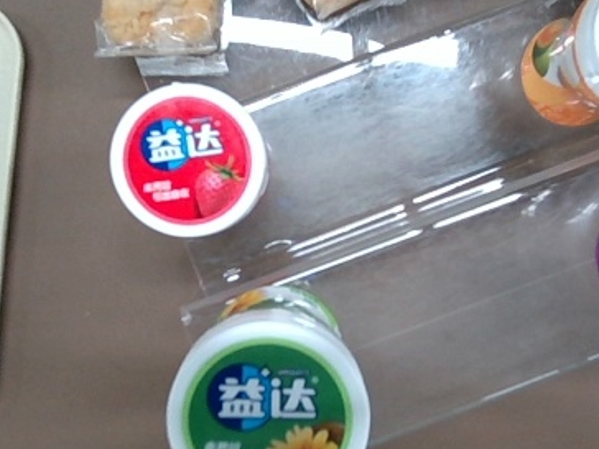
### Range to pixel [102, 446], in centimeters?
40.2 centimeters.

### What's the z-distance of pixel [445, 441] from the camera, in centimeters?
40.3 centimeters.

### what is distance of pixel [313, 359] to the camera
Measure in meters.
0.166 meters.

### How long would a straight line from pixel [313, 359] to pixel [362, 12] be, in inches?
10.9 inches.

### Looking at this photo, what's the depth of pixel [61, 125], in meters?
0.397 meters.

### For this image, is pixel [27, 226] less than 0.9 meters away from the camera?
Yes.

